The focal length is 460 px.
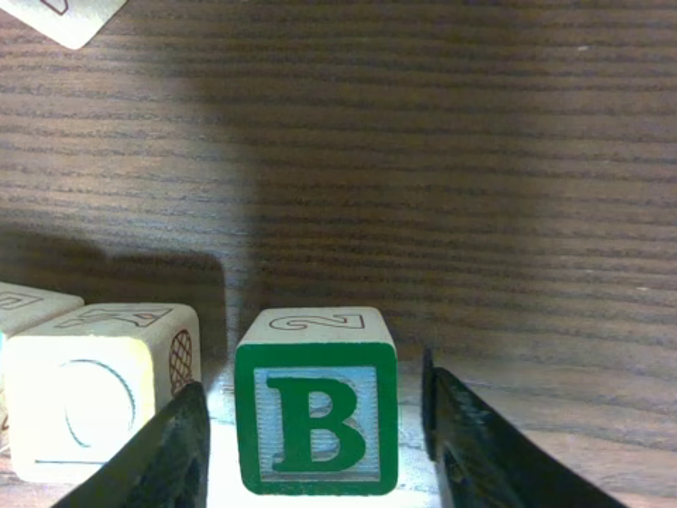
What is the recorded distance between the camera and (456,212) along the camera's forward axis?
11.1 centimetres

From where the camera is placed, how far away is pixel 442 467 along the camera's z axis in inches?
3.28

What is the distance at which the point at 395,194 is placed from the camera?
0.111 meters

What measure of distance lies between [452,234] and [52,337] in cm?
8.9

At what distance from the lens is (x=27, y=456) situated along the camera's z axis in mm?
85

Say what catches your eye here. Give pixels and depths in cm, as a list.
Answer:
- counter (522,168): 11.1 cm

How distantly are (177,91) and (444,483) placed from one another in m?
0.103

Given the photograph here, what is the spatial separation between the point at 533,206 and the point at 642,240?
0.027m

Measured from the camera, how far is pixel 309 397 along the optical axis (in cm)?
8.4

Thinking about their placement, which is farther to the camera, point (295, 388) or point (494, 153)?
point (494, 153)

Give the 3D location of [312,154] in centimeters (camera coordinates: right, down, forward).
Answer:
(-0.6, -2.4, 11.0)

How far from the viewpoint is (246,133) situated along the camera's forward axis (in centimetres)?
10.9

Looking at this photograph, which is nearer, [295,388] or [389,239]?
[295,388]

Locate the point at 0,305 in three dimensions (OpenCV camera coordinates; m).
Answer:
(-0.074, 0.011, 0.095)

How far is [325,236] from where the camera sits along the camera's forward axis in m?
0.112

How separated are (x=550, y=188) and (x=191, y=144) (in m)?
0.086

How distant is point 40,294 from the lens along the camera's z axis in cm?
10.7

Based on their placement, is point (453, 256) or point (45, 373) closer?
point (45, 373)
